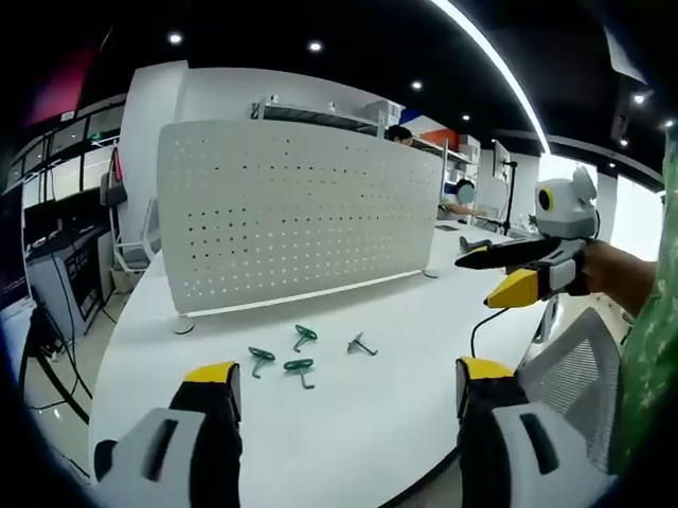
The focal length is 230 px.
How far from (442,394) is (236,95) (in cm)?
312.6

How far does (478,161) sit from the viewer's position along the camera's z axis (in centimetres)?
411.7

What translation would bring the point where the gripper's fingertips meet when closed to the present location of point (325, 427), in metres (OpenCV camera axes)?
(-0.020, 0.149, 0.086)

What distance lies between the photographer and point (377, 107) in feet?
8.41

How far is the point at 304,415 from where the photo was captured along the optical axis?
224mm

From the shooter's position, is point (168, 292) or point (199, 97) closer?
point (168, 292)

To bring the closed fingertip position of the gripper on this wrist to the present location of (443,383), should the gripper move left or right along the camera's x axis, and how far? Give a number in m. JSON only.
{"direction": "right", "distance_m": 0.151}

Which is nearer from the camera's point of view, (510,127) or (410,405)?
(410,405)

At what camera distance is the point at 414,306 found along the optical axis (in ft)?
1.62

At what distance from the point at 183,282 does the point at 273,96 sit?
7.327 feet

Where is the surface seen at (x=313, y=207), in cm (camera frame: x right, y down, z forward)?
(-6.4, -10.3, 44.0)

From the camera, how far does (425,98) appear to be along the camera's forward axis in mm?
3101

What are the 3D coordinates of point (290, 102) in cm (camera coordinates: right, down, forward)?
(-70.6, -205.1, 233.9)

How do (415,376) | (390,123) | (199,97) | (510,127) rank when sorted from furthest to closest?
(510,127) → (390,123) → (199,97) → (415,376)

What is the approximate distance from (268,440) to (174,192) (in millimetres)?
397

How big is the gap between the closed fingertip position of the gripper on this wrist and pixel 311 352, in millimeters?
241

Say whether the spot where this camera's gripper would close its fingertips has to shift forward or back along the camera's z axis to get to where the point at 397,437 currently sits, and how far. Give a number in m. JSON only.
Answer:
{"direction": "forward", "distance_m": 0.073}

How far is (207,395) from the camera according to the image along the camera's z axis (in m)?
0.06

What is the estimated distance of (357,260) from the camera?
0.55m

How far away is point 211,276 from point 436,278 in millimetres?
610

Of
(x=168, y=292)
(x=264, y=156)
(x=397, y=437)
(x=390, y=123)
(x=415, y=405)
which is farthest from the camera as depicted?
(x=390, y=123)

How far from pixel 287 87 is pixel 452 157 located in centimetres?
323.8

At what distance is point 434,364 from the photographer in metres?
0.32

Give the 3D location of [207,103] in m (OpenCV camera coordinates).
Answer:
(-1.636, -1.853, 1.789)

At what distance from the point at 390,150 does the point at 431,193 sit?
205 mm

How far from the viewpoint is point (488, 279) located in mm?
671

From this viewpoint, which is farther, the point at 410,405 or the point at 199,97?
the point at 199,97
